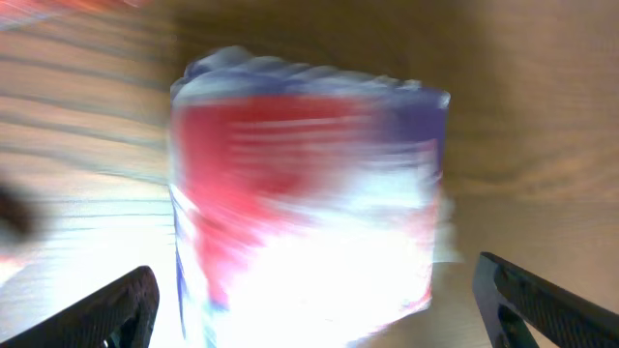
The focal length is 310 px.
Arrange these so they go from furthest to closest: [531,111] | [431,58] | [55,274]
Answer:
[531,111] > [431,58] > [55,274]

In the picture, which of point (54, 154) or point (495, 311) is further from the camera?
point (54, 154)

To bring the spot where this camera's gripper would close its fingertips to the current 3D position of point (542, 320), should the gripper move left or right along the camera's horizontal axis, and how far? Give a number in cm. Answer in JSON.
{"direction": "right", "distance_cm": 5.2}

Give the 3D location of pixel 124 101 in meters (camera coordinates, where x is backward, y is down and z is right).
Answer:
(-0.156, -0.035, -0.091)

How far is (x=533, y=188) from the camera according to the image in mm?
259

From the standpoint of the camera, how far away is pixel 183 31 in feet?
0.517

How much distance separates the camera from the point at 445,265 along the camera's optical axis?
24.6 centimetres

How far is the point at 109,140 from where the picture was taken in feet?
0.515

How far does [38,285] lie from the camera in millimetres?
160

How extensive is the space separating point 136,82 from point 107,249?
90mm

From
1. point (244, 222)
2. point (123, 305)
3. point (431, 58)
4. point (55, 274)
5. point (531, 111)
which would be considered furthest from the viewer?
point (531, 111)

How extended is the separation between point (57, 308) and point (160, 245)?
2.38 inches

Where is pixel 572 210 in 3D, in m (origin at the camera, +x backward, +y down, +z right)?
(-0.281, 0.034, 0.240)

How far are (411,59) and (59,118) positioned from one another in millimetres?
198

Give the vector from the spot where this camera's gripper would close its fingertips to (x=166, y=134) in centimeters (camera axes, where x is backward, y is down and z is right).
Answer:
(-7.0, -5.5, -7.3)

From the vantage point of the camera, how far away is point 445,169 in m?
0.227

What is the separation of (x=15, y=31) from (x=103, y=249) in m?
0.109

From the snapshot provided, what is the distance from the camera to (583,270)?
305 mm

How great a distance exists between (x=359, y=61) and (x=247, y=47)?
2.65 inches

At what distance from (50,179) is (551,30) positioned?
0.337 metres

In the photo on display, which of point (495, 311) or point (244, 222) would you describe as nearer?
point (495, 311)

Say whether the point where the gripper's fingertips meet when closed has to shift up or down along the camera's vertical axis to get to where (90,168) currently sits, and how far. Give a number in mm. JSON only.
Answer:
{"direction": "up", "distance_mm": 37}

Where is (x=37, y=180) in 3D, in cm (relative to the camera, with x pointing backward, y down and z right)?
(-15.1, 0.4, -13.1)

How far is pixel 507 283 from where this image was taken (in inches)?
3.11

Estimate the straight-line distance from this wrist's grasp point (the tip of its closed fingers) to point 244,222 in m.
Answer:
0.050

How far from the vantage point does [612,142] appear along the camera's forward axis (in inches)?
11.00

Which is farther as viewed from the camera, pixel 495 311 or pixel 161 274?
pixel 161 274
